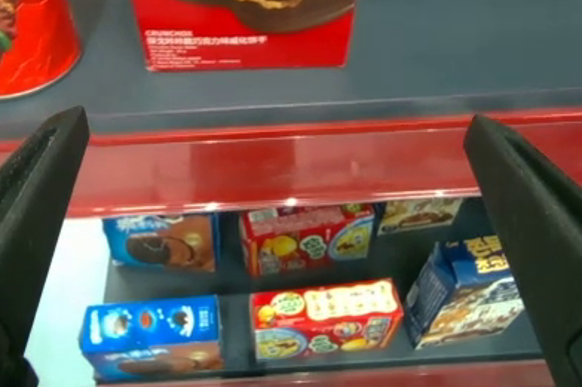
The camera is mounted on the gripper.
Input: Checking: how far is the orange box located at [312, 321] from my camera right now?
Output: Approximately 46.6 cm.
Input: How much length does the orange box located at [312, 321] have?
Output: Approximately 14.5 cm.
